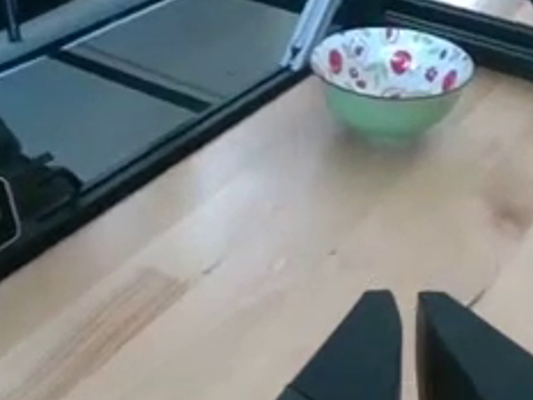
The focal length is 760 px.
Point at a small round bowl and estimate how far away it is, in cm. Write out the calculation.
Pixel: (396, 72)
Opposite edges: (325, 85), (465, 85)
Span in the image = 465 - 325 = 140 px
True span ~ 11.9 cm
Distance = focal length * true span / span in the image = 760 * 11.9 / 140 = 64.6 cm
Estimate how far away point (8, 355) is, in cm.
40.3
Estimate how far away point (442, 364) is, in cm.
8.0
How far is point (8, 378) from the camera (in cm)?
39.0
